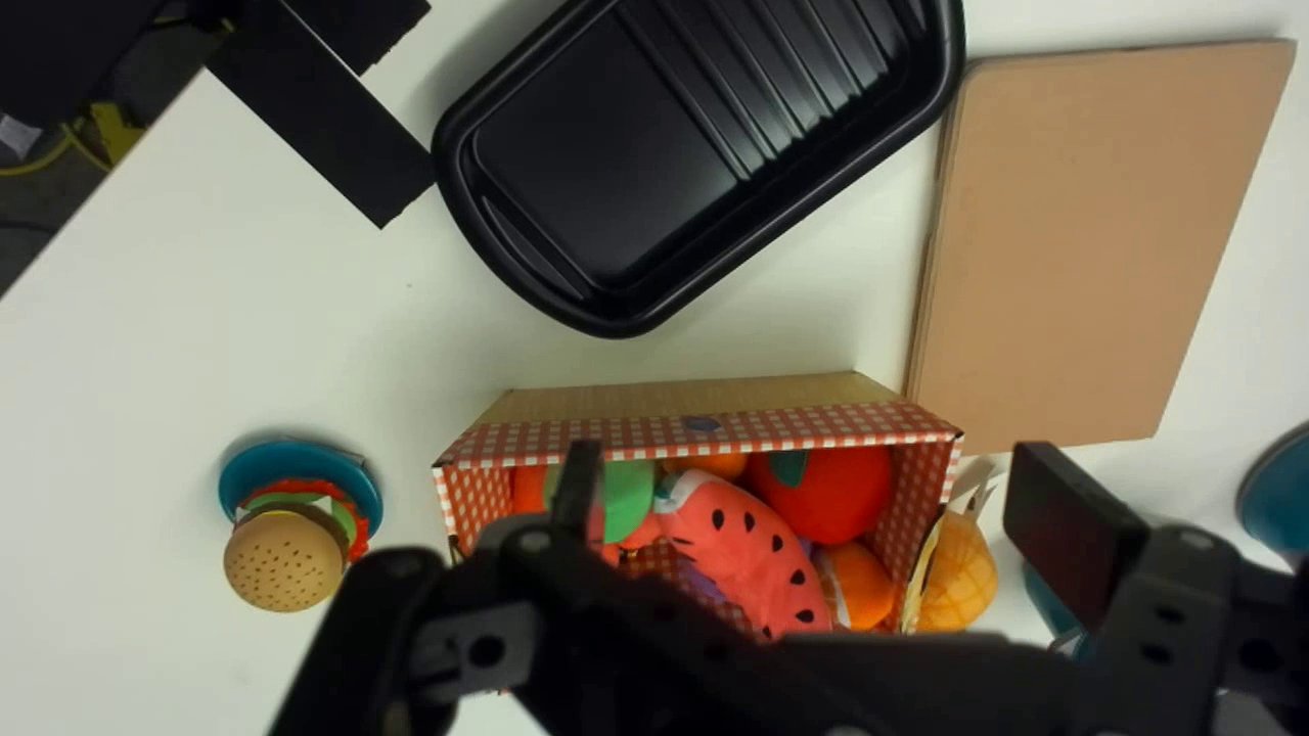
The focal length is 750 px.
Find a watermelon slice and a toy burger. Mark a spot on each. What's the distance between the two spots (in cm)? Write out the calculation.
Watermelon slice: pixel (752, 553), depth ≈ 40.2 cm
Toy burger: pixel (284, 560), depth ≈ 43.8 cm
Offset across the image ≈ 26.8 cm
Depth offset = 43.8 − 40.2 = 3.6 cm
Total distance = √(offset across the image² + depth offset²) = √(26.8² + 3.6²) = 27.0 cm
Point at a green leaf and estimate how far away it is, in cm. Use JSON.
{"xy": [788, 469], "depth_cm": 41.6}
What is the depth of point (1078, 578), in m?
0.13
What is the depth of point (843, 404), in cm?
42.2
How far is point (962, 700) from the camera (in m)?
0.09
